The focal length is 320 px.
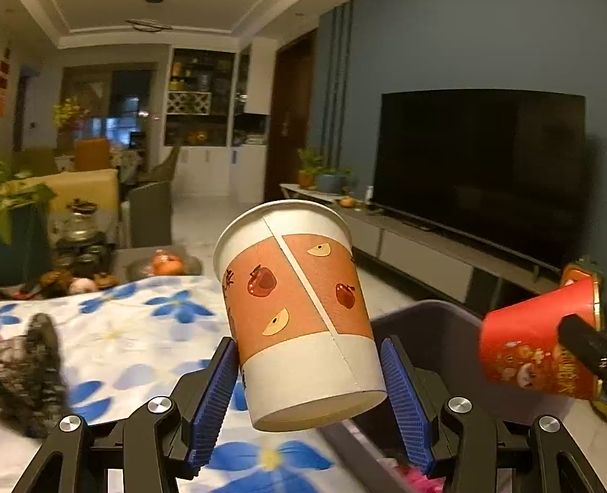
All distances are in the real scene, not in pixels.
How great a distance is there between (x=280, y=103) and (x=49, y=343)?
4346mm

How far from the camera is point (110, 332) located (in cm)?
32.8

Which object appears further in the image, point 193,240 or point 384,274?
point 193,240

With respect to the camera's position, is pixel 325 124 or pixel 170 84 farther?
pixel 170 84

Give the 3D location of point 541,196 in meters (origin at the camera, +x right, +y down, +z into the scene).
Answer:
(1.111, -0.254, 1.190)

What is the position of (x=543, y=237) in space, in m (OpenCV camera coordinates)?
(1.121, -0.063, 1.200)

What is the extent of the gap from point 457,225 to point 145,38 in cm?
480.9

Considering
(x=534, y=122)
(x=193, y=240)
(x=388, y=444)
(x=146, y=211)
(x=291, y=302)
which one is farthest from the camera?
(x=193, y=240)

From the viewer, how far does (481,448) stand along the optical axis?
5.4 centimetres

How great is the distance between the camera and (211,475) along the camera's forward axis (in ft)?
0.582

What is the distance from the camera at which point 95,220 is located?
891 millimetres

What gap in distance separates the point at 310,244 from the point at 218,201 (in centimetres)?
447.5

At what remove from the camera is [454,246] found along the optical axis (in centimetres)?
158.8

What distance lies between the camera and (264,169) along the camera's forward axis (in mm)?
4560

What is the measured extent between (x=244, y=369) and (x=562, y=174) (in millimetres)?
1578

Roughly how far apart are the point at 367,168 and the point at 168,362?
2.484 metres

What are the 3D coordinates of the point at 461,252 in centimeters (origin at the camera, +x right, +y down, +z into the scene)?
(80.1, 2.3, 148.6)

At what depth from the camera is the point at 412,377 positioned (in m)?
0.087

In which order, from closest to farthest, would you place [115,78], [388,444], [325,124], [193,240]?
[388,444] < [193,240] < [325,124] < [115,78]

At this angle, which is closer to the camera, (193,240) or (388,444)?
(388,444)

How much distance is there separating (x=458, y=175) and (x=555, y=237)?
66.3 cm

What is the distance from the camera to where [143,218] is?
6.212 ft

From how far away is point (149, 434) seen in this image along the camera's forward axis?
6.0cm
